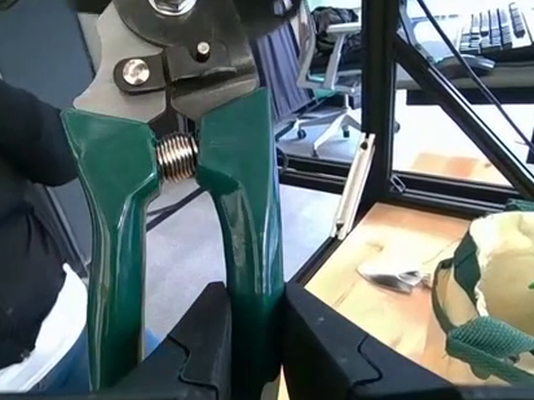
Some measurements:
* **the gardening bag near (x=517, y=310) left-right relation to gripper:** right
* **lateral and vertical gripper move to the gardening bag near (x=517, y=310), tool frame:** right by 218 millimeters, then down by 117 millimeters
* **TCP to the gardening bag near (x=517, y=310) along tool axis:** 183 millimeters
